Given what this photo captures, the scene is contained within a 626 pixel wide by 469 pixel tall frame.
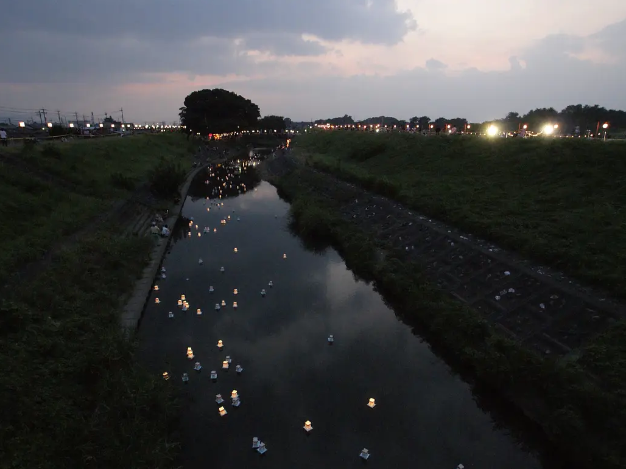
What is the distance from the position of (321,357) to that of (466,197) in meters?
18.6

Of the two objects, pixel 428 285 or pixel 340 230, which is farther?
pixel 340 230

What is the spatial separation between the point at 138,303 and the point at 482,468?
1421cm

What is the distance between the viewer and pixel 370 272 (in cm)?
2150

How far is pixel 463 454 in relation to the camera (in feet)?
33.1

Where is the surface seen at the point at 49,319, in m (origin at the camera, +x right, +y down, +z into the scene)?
(-8.62, 2.77, 11.08)

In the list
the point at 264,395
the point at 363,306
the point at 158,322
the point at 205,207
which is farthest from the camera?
the point at 205,207

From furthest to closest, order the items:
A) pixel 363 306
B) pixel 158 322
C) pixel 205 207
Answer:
1. pixel 205 207
2. pixel 363 306
3. pixel 158 322

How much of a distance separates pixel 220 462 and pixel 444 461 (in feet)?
19.9

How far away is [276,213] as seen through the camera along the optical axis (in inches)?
1411

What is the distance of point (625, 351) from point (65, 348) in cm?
1700

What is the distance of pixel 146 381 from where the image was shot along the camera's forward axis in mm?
10443

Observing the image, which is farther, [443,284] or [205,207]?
[205,207]

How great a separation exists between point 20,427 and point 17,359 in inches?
88.5

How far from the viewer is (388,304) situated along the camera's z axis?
18445 millimetres

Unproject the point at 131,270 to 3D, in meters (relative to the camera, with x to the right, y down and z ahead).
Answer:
(-9.53, 1.89, 18.12)

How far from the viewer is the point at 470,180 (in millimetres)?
31211

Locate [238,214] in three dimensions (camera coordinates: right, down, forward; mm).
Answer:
(-7477, -1970, 35125)

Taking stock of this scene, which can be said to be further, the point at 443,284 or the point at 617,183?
the point at 617,183

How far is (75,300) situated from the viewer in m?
13.1

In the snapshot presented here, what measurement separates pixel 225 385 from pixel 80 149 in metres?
36.9

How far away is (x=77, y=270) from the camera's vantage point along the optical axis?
14876mm

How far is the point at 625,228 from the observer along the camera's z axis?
17.4 metres
